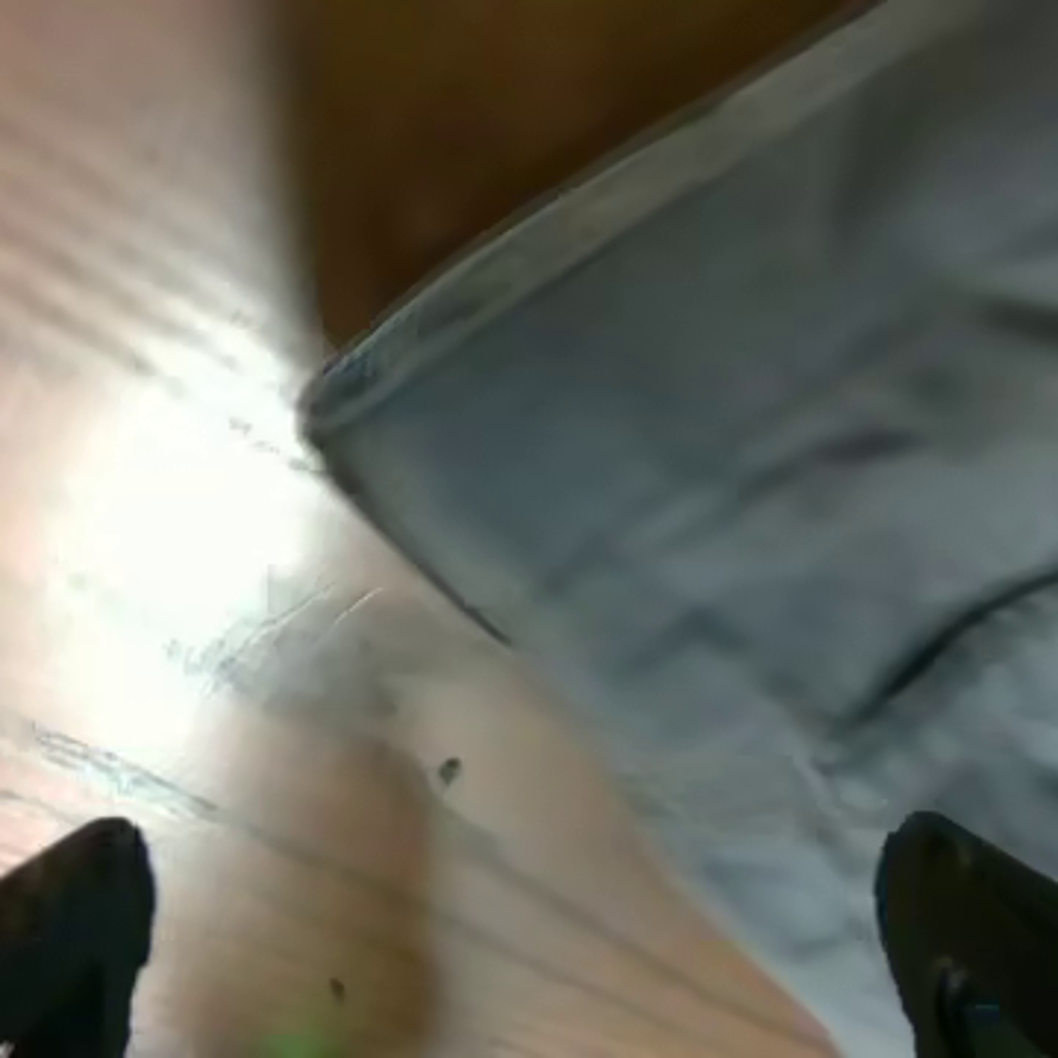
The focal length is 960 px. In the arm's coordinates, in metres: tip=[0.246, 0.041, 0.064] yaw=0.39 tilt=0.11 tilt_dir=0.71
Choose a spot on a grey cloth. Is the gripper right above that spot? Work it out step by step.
Grey cloth: at (880, 436)
Going straight down, the gripper lands at: (468, 531)
Gap right in the image ≈ 0.073 m
Gap up in the image ≈ 0.017 m
Image right, in the arm's axes = (cos(yaw), sin(yaw)) = (cos(0.39), sin(0.39)) = (0.925, 0.380)
Image up, in the arm's axes = (-sin(yaw), cos(yaw)) = (-0.380, 0.925)
Move = gap right × image right + gap up × image up = 0.073 × (0.925, 0.380) + 0.017 × (-0.380, 0.925) = (0.061, 0.043) m
Goal = tip + move = (0.246, 0.041) + (0.061, 0.043) = (0.307, 0.084) m
Distance to move = √(0.061² + 0.043²) = 0.075 m
Lined up (within 0.02 m)? 0.075 ≥ 0.02, so no
